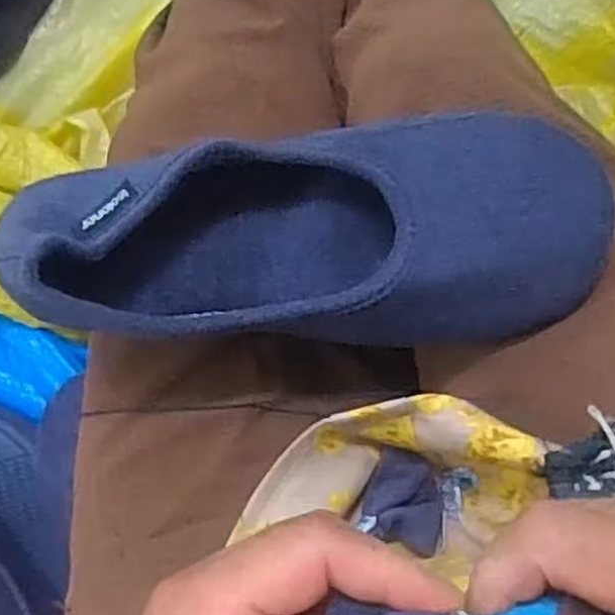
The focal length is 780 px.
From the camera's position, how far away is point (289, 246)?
1.104ft

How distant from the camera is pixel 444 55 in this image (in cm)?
35.9

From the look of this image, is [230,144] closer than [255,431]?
Yes

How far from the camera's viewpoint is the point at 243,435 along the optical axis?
34.3 cm

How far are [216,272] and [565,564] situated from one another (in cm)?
19.2

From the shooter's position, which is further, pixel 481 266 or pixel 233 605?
pixel 481 266

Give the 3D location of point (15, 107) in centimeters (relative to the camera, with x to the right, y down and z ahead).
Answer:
(-29.4, -20.1, 77.7)

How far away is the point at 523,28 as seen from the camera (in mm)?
714

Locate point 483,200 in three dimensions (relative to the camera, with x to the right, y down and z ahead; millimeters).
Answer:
(68, -41, 299)

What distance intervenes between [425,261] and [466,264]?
0.015 m

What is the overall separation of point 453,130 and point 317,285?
0.085 m

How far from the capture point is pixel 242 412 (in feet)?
1.124

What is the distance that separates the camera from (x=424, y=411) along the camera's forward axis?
300 millimetres

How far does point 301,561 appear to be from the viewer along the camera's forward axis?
21.4cm

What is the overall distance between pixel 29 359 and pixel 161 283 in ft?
1.117

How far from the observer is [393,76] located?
38.6cm

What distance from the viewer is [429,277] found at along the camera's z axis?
11.69 inches

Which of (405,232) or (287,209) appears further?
(287,209)

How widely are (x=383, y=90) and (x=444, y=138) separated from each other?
0.094m

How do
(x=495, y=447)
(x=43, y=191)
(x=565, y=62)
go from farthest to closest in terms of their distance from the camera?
(x=565, y=62) → (x=43, y=191) → (x=495, y=447)

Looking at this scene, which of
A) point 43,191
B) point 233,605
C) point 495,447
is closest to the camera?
point 233,605

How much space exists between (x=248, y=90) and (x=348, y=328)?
0.495ft

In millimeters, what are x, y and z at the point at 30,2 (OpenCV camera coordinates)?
(-275, -303, 764)
